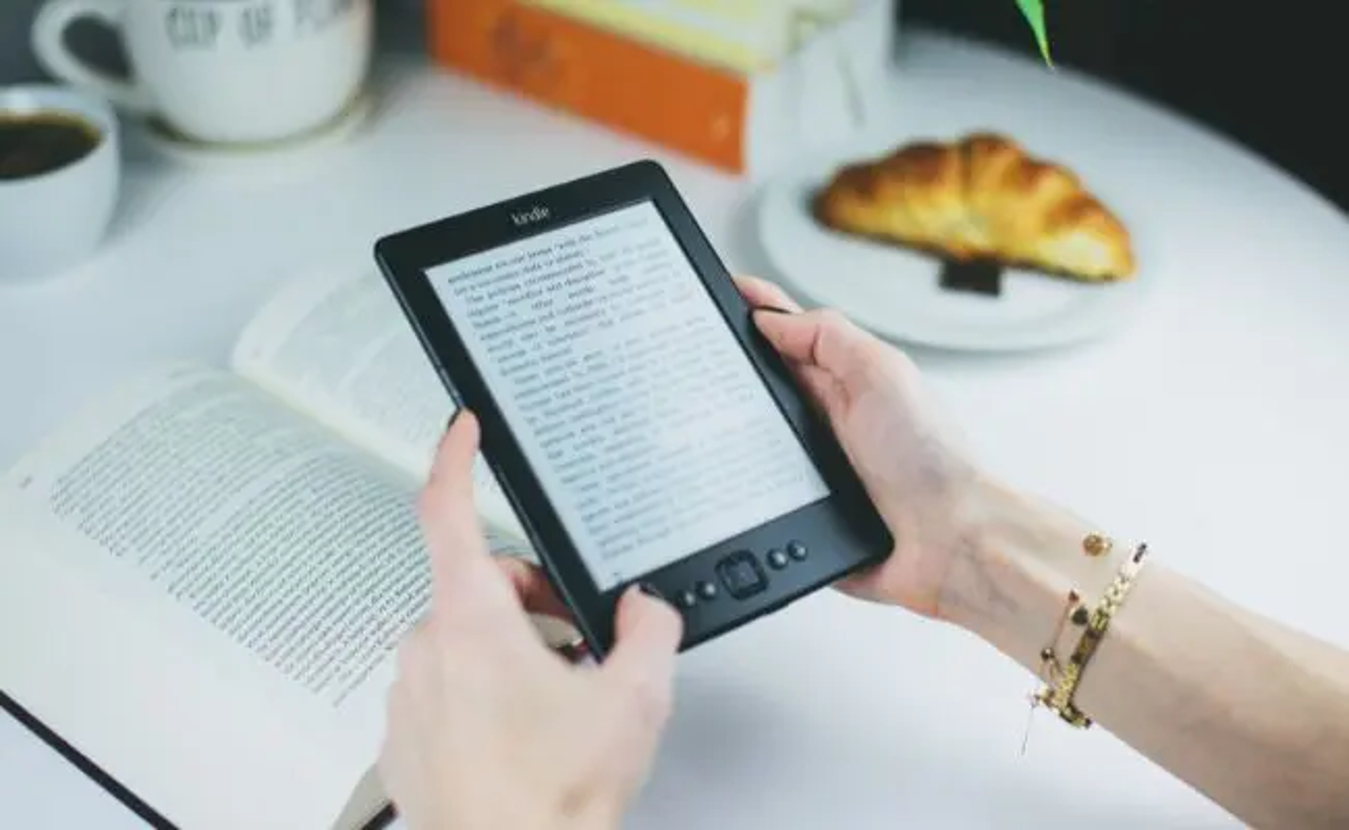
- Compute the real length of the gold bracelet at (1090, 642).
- 69 mm
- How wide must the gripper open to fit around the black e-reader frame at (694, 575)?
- 112 mm
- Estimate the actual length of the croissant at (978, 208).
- 143 mm
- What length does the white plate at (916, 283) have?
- 170 mm
